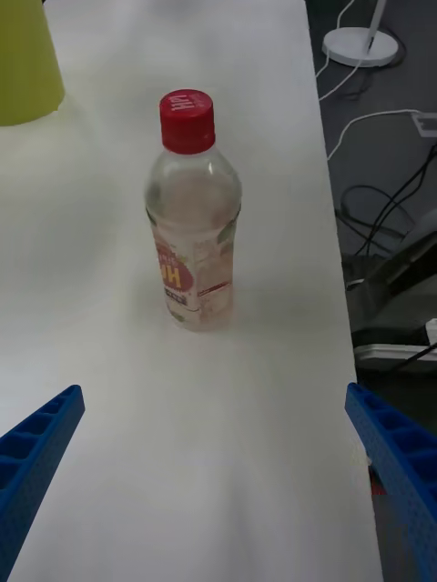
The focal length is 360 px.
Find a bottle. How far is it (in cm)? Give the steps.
Location: (193, 228)
Edge pixels: (145, 205), (239, 214)
Size in pixels = sqrt((239 - 145)^2 + (214 - 205)^2) = 94 px
Actual size: about 6.3 cm
Distance = focal length * actual size / size in pixels = 360 * 6.3 / 94 = 24.1 cm
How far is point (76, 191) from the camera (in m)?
0.468
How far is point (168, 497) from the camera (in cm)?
27.4
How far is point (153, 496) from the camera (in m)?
0.274
